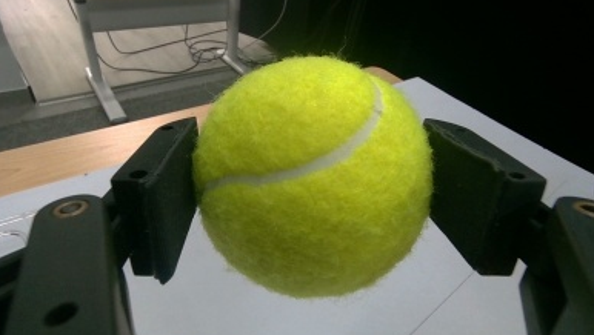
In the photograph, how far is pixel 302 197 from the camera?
78 mm

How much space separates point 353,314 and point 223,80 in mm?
1865

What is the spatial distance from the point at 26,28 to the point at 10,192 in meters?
2.382

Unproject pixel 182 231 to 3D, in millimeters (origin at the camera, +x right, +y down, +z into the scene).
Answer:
(-32, 18, 93)

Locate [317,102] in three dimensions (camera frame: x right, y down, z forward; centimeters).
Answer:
(0.5, -1.6, 8.1)

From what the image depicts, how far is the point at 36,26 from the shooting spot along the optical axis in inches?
81.90

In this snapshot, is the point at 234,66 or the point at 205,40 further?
the point at 205,40

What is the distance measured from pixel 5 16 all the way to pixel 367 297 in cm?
289.2

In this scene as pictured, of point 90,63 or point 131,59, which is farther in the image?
point 131,59

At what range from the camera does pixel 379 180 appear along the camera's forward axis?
0.262ft

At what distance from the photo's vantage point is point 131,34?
2205mm

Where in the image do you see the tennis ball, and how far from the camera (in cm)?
(311, 174), 7.8 cm

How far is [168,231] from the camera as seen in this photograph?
0.271 ft

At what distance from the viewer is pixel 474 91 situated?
4.090 feet

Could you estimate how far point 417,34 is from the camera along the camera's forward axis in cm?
141.6

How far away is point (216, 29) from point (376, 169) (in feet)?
8.907

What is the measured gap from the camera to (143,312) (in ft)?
0.786

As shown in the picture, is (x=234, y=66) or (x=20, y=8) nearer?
(x=234, y=66)
